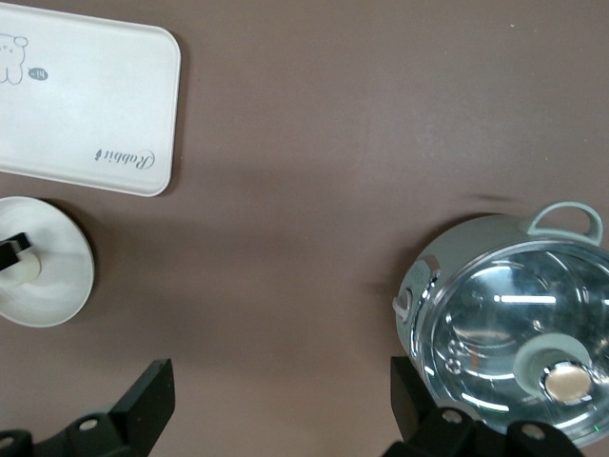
1. Guess how far the surface at (570, 161) is from the lens.
A. 0.253 m
B. 0.139 m
C. 0.461 m
C
2. Guess how far the surface at (80, 120) is from the lens.
A. 0.506 m
B. 0.268 m
A
3. Guess how far the surface at (225, 214) is from the lens.
A. 0.517 m
B. 1.096 m
A
4. Guess how far the surface at (351, 136) is from the lens.
A. 0.209 m
B. 0.317 m
C. 0.480 m
C
5. Guess how far the surface at (461, 96) is from the lens.
A. 0.310 m
B. 0.458 m
C. 0.210 m
D. 0.676 m
B
6. Guess how far the surface at (467, 224) is from the lens.
A. 0.838 m
B. 1.560 m
C. 0.451 m
C
7. Give the depth of the surface at (527, 185) relative to the camera.
A. 0.472 m
B. 0.247 m
A
8. how far the surface at (351, 136) from the surface at (570, 161)
A. 0.278 m
B. 0.175 m
A
